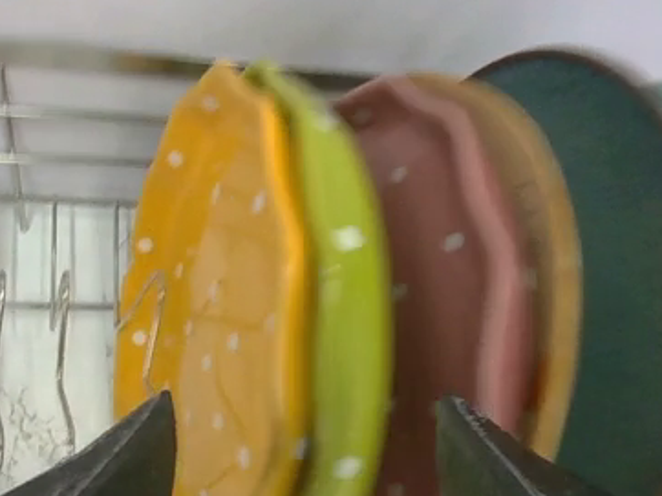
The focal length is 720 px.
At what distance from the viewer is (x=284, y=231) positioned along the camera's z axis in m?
0.210

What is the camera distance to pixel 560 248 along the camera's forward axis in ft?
0.668

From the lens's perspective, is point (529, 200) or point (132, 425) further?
point (529, 200)

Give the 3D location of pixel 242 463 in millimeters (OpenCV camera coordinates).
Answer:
(-27, 67, 216)

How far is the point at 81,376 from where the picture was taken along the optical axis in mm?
349

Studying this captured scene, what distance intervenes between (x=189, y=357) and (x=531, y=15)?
226 mm

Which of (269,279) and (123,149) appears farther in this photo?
(123,149)

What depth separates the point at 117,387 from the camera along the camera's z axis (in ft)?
1.083

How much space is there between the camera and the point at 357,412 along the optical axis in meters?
0.200

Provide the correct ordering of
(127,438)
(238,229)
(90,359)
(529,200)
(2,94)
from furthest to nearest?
(90,359)
(2,94)
(238,229)
(529,200)
(127,438)

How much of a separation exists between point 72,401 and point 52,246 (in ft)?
0.284

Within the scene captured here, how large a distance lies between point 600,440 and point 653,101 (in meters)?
0.108

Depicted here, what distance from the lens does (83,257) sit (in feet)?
1.241

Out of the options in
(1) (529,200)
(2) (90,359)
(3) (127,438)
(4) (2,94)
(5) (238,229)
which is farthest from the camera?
(2) (90,359)

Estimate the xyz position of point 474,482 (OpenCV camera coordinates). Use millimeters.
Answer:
(23, 37, 111)

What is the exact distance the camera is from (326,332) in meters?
0.204

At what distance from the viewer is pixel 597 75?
252 millimetres

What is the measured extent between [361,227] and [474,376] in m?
0.054

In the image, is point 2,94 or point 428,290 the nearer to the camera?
point 428,290

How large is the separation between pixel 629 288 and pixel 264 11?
18.9cm

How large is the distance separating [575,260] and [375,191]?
0.281ft

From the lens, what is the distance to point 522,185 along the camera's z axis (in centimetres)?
21.7

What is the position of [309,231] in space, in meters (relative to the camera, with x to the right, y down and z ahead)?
(-0.006, -0.005, 0.211)
